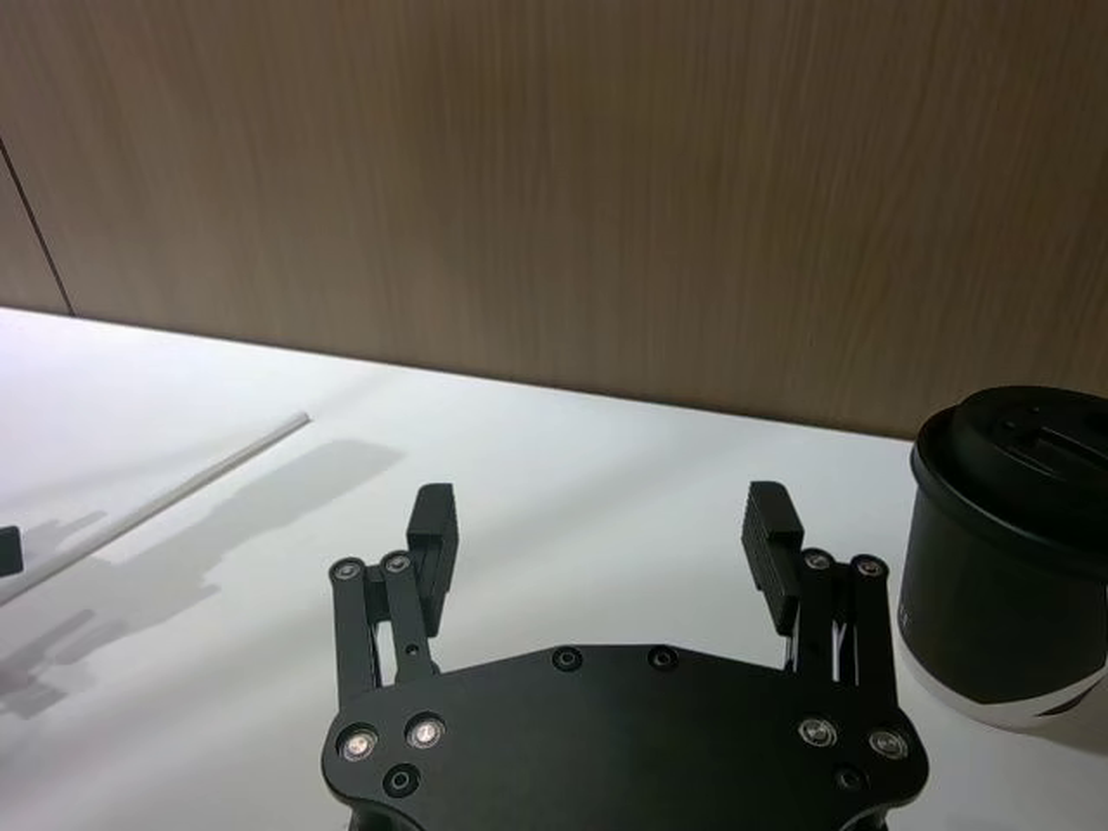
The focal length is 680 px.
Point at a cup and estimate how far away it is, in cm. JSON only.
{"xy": [1013, 539], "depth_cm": 19.9}
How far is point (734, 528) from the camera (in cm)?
34.4
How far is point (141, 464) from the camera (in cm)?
40.5
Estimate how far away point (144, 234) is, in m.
0.519
